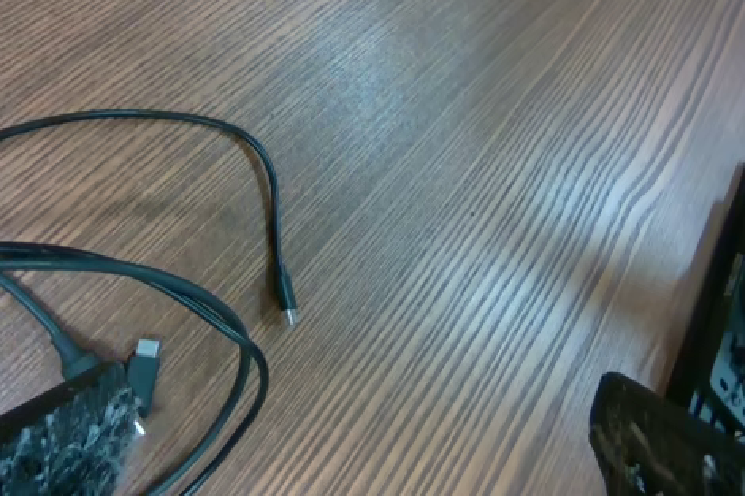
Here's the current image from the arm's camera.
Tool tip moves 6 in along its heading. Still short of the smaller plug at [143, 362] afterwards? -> no
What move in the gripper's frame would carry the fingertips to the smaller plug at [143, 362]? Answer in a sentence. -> It's 3.5 in to the left, 2.8 in down and 3.3 in forward in the gripper's frame.
